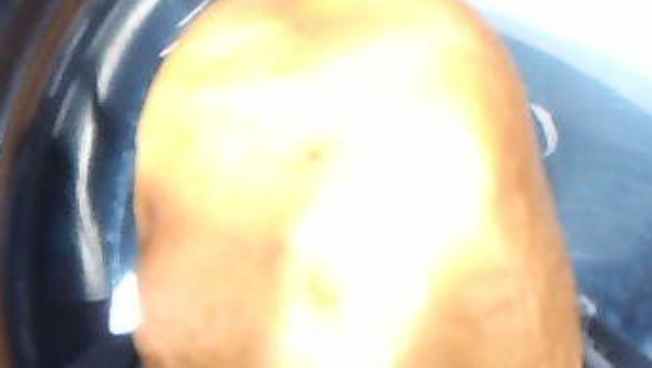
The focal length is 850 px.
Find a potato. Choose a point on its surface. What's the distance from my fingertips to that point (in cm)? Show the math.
Where the fingertips would meet: at (389, 358), depth ≈ 12.3 cm
Potato: at (361, 346), depth ≈ 8.4 cm
Forward = object depth - fingertip depth = 8.4 - 12.3 = -3.9 cm
Right of the fingertips ≈ -0.3 cm
Down from the fingertips ≈ -1.1 cm
Straight-line distance = sqrt(forward^2 + right^2 + down^2) = sqrt((-3.9)^2 + (-0.3)^2 + (-1.1)^2) = 4.1 cm
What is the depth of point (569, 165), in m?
0.172
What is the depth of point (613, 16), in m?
0.172
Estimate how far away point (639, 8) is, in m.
0.172
